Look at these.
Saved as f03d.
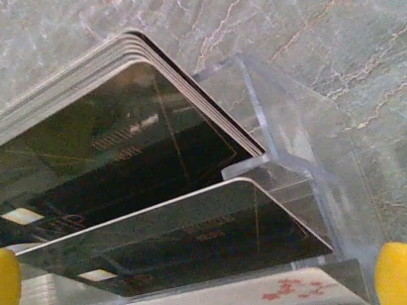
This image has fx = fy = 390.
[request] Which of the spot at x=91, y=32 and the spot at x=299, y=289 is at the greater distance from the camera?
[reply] the spot at x=91, y=32
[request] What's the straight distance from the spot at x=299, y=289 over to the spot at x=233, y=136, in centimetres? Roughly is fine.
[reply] roughly 5 centimetres
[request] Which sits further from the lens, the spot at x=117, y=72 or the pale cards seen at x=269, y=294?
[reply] the pale cards seen at x=269, y=294
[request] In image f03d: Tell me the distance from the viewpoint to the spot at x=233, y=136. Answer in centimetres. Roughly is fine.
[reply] roughly 9 centimetres
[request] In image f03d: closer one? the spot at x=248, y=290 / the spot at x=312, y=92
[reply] the spot at x=248, y=290
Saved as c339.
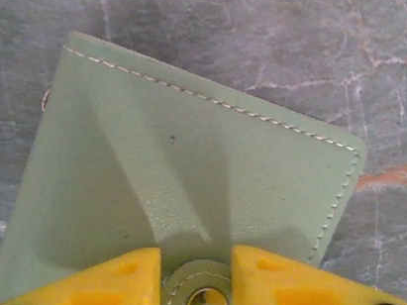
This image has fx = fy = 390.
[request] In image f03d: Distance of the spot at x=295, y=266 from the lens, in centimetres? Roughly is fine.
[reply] roughly 10 centimetres
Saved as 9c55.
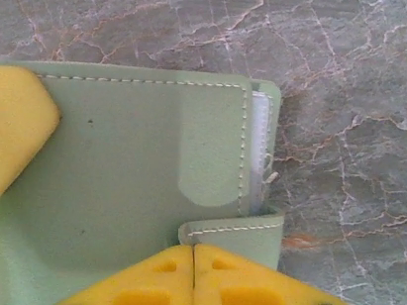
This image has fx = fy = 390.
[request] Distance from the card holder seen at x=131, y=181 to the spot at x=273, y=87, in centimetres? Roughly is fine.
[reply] roughly 6 centimetres
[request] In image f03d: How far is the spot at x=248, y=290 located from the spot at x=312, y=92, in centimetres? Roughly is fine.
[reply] roughly 9 centimetres
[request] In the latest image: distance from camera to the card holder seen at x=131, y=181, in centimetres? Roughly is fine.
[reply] roughly 10 centimetres
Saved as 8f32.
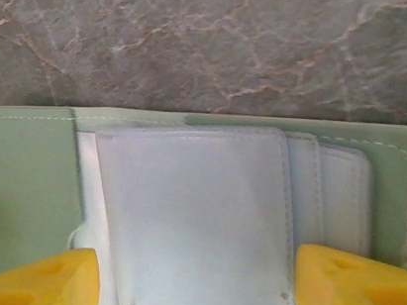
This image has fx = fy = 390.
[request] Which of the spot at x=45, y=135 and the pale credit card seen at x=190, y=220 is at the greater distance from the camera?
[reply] the spot at x=45, y=135
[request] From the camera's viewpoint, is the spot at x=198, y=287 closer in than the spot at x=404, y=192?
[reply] no
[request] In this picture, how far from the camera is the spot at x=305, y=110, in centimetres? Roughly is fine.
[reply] roughly 9 centimetres
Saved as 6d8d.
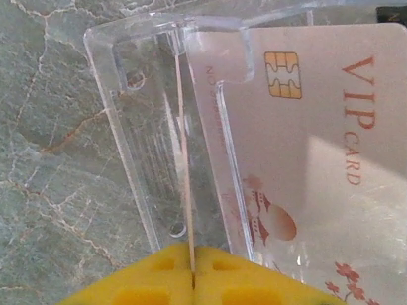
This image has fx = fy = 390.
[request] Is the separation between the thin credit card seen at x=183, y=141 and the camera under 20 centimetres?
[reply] yes
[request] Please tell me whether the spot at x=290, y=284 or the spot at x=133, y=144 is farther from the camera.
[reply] the spot at x=133, y=144
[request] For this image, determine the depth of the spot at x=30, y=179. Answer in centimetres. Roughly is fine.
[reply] roughly 13 centimetres
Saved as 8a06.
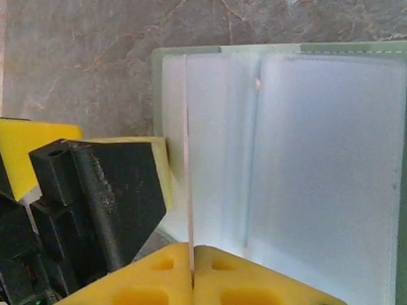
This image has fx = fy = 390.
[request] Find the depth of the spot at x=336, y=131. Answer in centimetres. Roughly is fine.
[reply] roughly 13 centimetres
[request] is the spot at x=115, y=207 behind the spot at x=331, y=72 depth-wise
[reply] yes
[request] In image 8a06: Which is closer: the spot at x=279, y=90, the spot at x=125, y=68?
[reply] the spot at x=279, y=90
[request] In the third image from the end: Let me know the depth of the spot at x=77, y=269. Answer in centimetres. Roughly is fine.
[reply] roughly 8 centimetres
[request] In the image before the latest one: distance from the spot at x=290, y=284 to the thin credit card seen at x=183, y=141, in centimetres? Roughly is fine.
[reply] roughly 7 centimetres
